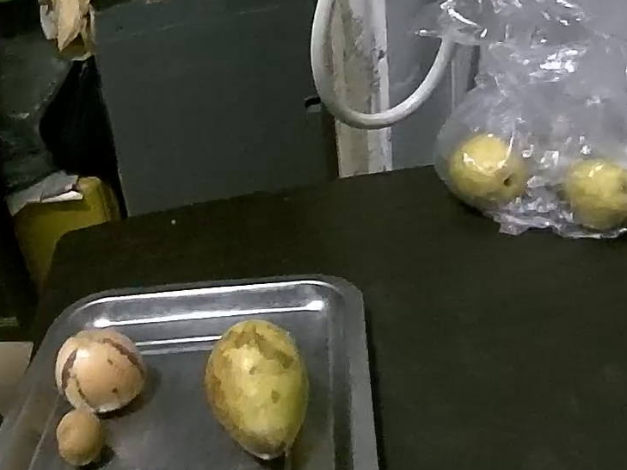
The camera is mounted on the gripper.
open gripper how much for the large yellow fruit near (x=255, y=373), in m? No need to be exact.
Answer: 0.06
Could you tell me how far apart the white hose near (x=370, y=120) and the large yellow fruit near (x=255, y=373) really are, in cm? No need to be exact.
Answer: 50
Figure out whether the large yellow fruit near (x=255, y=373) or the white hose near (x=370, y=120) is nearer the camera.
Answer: large yellow fruit
